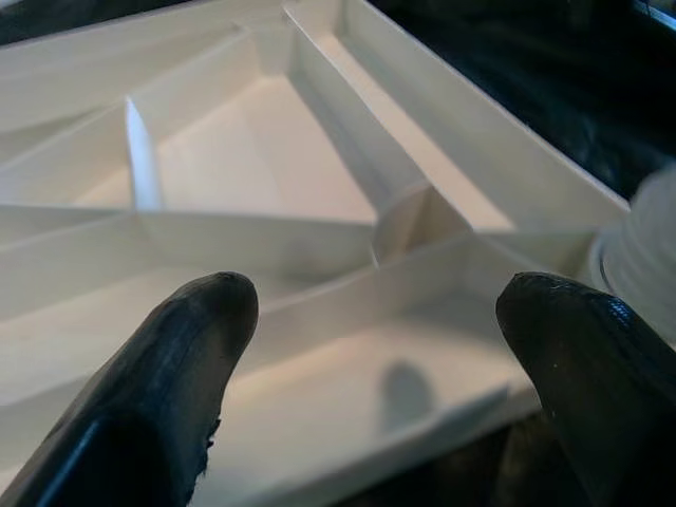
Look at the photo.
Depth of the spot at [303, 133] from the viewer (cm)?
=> 23.2 cm
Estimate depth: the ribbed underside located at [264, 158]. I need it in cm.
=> 22.2 cm
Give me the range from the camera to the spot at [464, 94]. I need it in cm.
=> 20.7 cm
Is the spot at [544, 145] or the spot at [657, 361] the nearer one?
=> The spot at [657, 361]
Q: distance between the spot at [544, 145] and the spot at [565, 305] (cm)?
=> 11.3 cm
